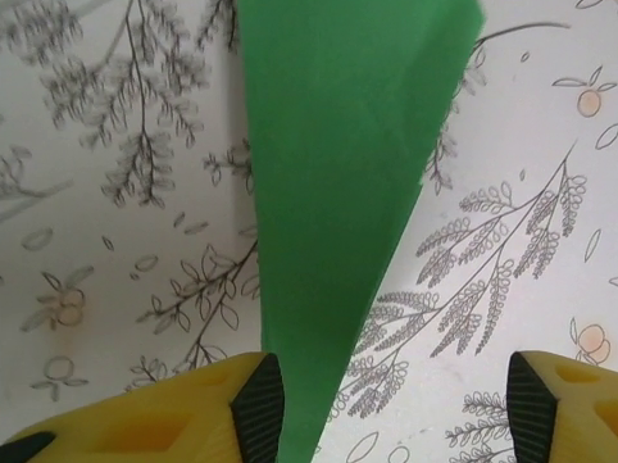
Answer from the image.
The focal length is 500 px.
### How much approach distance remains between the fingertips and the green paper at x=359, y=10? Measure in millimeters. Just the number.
69

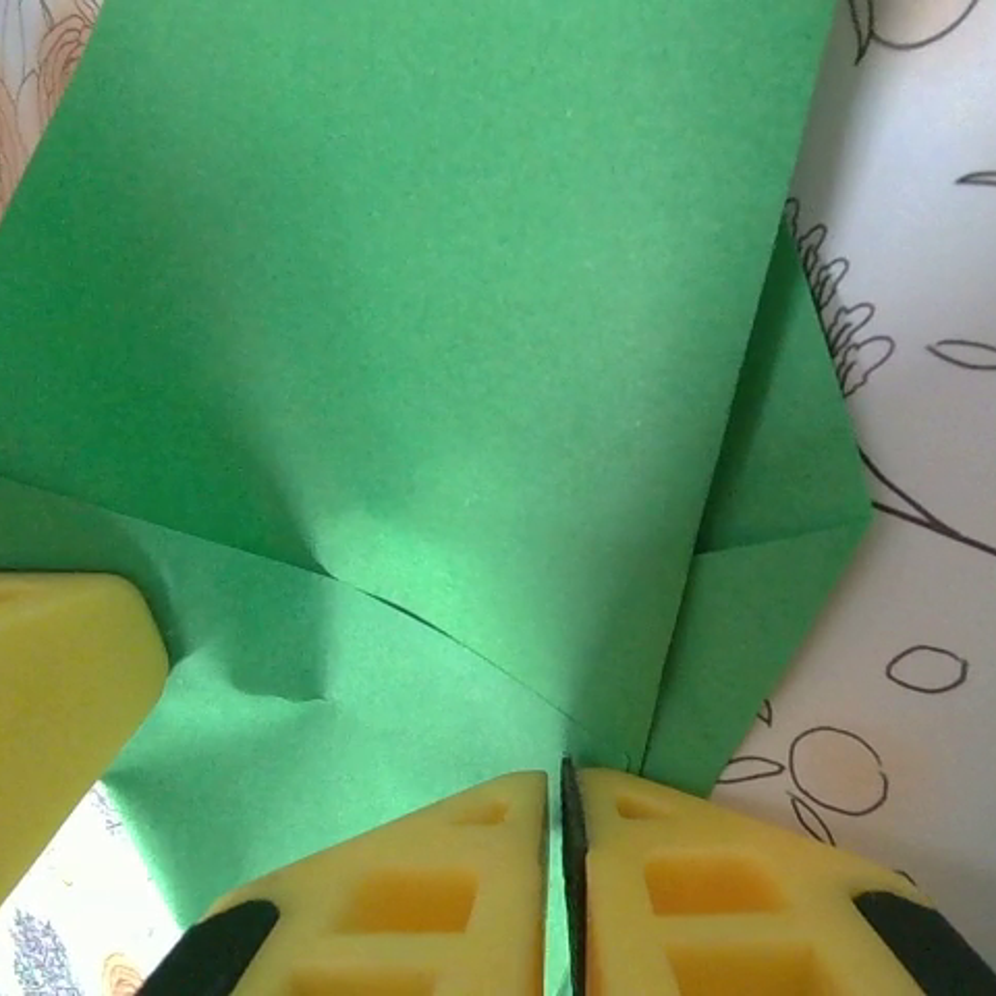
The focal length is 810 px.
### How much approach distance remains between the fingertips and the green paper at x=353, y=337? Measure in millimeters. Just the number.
13

